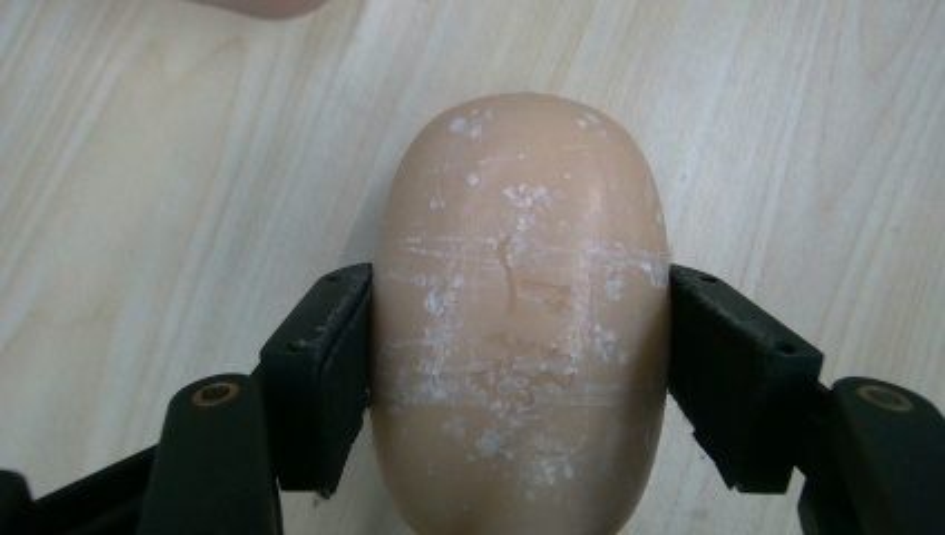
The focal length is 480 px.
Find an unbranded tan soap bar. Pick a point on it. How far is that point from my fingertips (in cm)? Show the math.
Where the fingertips would meet: at (516, 295), depth ≈ 11.2 cm
Unbranded tan soap bar: at (520, 328), depth ≈ 7.5 cm
Forward = object depth - fingertip depth = 7.5 - 11.2 = -3.7 cm
Right of the fingertips ≈ -0.3 cm
Down from the fingertips ≈ 0.3 cm
Total distance = sqrt(forward^2 + right^2 + down^2) = sqrt((-3.7)^2 + (-0.3)^2 + 0.3^2) = 3.7 cm
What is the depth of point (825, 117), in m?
0.132
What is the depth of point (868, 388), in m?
0.065
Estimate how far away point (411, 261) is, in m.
0.081
